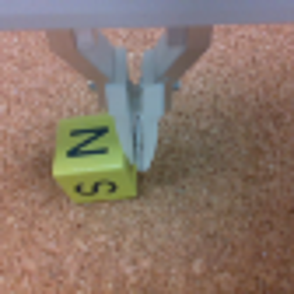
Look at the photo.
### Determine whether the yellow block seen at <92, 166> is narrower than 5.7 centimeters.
yes

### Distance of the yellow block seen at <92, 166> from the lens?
17.1 centimeters

